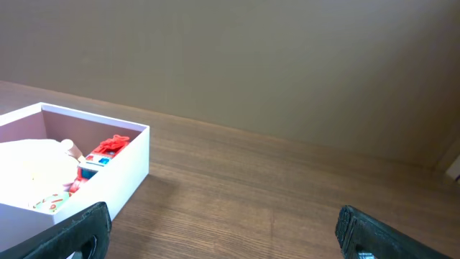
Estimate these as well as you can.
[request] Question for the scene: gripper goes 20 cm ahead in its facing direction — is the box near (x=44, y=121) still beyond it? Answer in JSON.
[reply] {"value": true}
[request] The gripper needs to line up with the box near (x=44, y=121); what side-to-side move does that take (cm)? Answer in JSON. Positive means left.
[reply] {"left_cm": 30.8}
